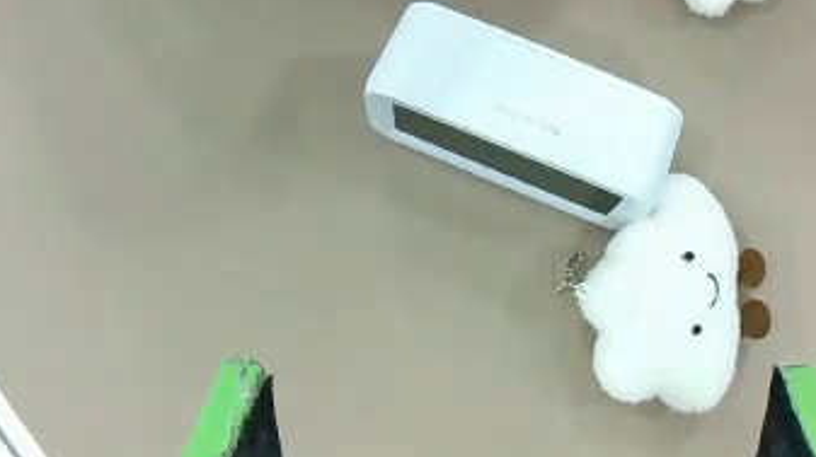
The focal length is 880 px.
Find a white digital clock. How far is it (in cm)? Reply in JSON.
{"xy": [468, 93], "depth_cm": 37.0}
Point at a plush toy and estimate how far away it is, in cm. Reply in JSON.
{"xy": [662, 293], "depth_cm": 37.9}
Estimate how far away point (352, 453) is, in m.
0.391
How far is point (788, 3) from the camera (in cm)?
46.9
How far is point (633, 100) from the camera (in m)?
0.374
